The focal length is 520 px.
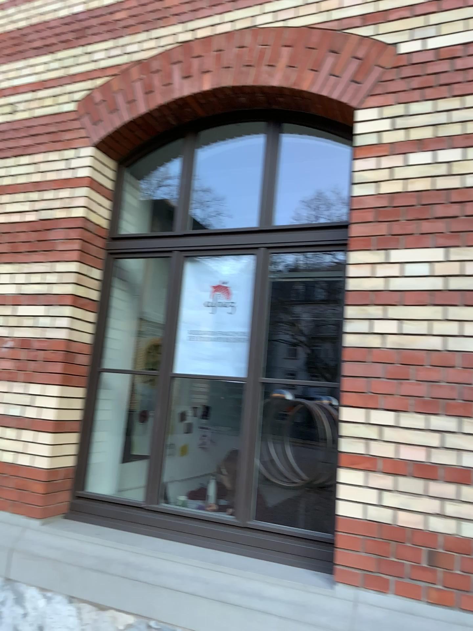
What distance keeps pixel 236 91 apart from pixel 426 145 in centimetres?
117

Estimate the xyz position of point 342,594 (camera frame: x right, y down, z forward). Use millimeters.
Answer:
(476, 1270, 2328)

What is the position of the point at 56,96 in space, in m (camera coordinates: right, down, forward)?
(-1.23, -1.47, 3.61)

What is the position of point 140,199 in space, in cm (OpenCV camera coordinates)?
(-84, -96, 462)

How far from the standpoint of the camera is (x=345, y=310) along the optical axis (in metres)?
2.58

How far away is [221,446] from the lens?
4.32 metres

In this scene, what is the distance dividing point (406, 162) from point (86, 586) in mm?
2705

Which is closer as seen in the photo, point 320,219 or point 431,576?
point 431,576

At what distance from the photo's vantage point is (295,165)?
4.40m

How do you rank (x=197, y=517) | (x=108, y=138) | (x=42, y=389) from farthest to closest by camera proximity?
(x=108, y=138)
(x=42, y=389)
(x=197, y=517)

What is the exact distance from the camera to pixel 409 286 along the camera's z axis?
2479mm

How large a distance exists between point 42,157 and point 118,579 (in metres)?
2.65

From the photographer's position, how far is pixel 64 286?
332 cm

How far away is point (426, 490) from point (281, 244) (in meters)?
1.50

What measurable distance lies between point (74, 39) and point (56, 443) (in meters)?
2.74

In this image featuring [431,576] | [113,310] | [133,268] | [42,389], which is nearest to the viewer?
[431,576]

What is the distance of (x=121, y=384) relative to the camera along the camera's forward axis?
3.93 metres

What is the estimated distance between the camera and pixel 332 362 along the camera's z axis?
256 cm

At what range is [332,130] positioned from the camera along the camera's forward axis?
3119mm

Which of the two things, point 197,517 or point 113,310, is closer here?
point 197,517

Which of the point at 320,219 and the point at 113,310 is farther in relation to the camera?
the point at 320,219

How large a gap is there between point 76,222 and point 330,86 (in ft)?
5.76

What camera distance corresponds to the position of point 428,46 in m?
2.67
